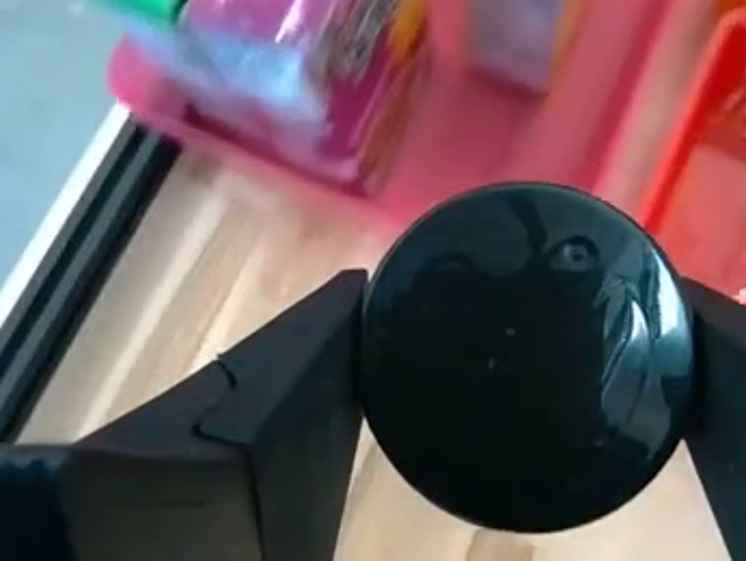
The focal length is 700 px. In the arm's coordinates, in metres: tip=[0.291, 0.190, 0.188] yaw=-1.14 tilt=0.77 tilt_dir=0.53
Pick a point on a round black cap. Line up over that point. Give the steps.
Round black cap: at (527, 352)
Going straight down, the gripper lands at: (517, 304)
Error right in the image ≈ 0.001 m
Error up in the image ≈ -0.010 m
Image right, in the arm's axes = (cos(yaw), sin(yaw)) = (cos(-1.14), sin(-1.14)) = (0.418, -0.909)
Image up, in the arm's axes = (-sin(yaw), cos(yaw)) = (0.909, 0.418)
Move = error right × image right + error up × image up = 0.001 × (0.418, -0.909) + (-0.010) × (0.909, 0.418) = (-0.009, -0.005) m
New position = tip + move = (0.291, 0.190) + (-0.009, -0.005) = (0.282, 0.185) m
Distance to move = √((-0.009)² + (-0.005)²) = 0.010 m
Lined up already (within 0.02 m)? 0.010 < 0.02, so yes
